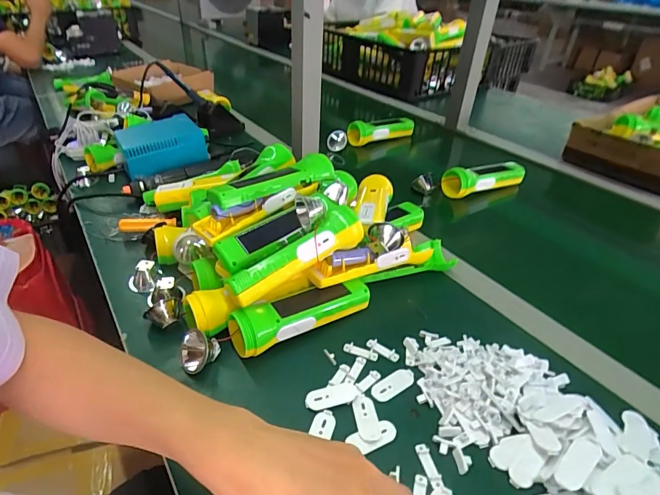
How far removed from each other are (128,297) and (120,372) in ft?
0.693

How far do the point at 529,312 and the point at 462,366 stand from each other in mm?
178

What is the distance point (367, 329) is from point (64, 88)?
125.7 centimetres

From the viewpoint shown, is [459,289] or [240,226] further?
[459,289]

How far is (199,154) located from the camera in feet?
2.498

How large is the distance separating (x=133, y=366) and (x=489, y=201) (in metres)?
0.707

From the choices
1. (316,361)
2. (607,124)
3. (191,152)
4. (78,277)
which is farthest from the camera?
(78,277)

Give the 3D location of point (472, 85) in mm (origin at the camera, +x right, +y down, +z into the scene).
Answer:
(335, -386, 1011)

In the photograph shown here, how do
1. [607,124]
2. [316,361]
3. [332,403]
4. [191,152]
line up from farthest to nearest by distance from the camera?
[607,124] → [191,152] → [316,361] → [332,403]

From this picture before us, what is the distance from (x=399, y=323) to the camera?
49.3cm

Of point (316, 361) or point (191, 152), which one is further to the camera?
point (191, 152)

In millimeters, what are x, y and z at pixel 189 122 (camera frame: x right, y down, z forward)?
(-273, -241, 775)

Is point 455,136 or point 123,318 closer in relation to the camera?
point 123,318

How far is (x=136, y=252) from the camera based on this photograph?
0.585 meters

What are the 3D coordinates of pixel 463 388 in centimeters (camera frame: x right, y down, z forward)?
(12.6, 13.5, 40.5)

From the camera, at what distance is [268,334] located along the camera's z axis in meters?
0.421

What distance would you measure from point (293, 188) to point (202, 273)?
153 millimetres

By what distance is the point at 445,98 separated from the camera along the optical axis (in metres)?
1.389

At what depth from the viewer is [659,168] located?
80.2 centimetres

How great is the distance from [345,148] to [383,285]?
490mm

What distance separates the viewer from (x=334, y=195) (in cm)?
52.3

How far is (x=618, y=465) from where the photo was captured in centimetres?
34.5

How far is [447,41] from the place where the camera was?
4.635 feet
